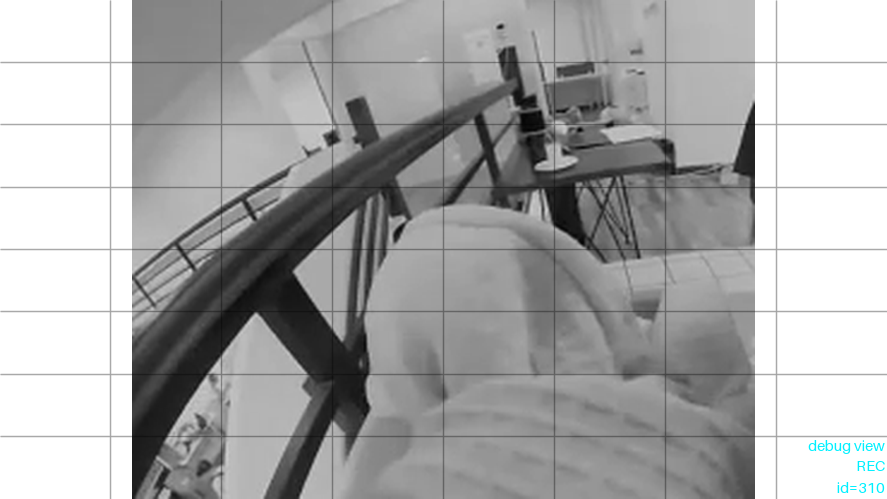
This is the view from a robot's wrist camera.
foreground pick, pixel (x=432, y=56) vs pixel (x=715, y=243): Pixel (x=715, y=243)
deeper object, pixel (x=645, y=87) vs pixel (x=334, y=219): Pixel (x=645, y=87)
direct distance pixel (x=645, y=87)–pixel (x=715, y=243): 230 cm
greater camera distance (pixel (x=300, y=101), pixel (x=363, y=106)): Pixel (x=300, y=101)
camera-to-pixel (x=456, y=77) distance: 481 cm
